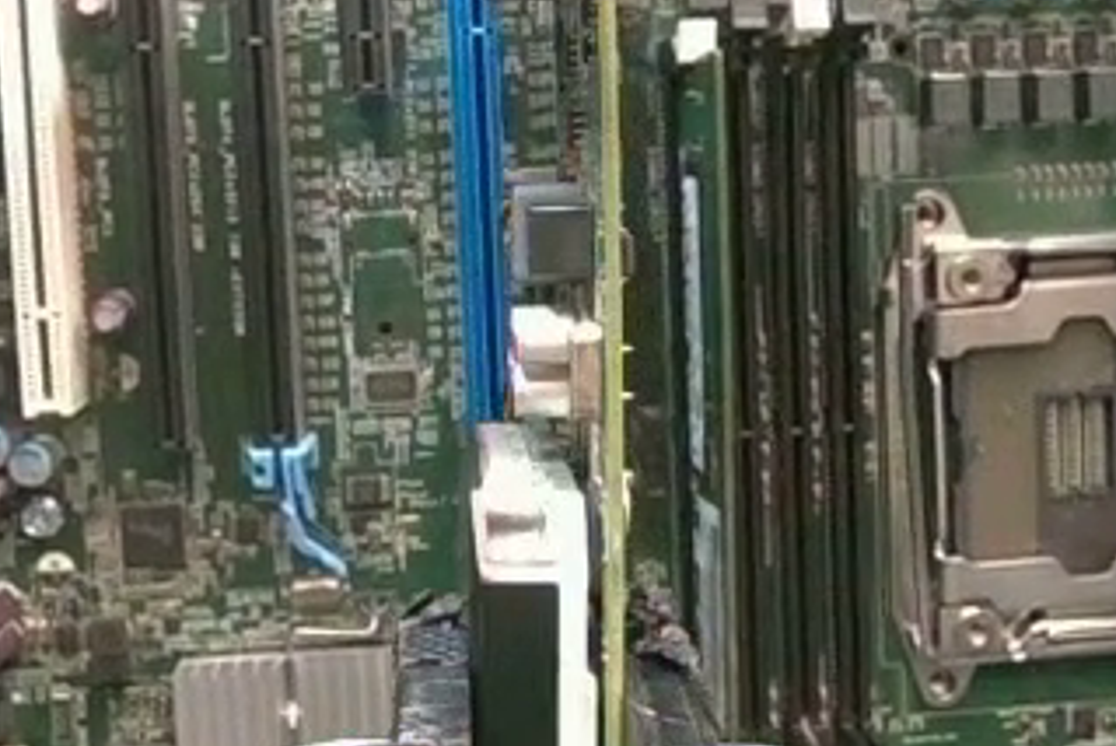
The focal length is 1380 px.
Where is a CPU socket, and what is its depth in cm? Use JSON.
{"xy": [1079, 373], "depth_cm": 27.1}
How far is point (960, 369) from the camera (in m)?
0.269
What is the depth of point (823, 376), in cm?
27.0
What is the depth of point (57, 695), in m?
0.268
